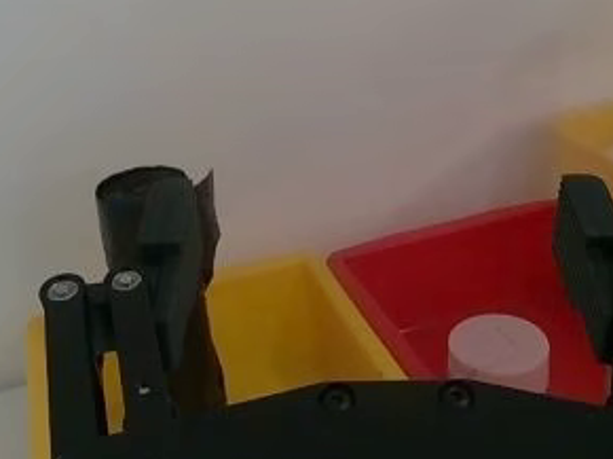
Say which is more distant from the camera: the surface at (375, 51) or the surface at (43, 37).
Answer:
the surface at (375, 51)
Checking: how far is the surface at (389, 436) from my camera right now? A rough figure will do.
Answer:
12 cm
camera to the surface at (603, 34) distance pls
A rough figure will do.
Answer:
60 cm
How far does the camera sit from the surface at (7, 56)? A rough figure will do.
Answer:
46 cm
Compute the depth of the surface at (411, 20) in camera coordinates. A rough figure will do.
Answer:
54 cm
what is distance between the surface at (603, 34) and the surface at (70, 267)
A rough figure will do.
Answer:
41 cm
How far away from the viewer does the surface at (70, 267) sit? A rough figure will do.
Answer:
53 cm
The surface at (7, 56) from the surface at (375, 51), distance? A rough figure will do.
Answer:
23 cm
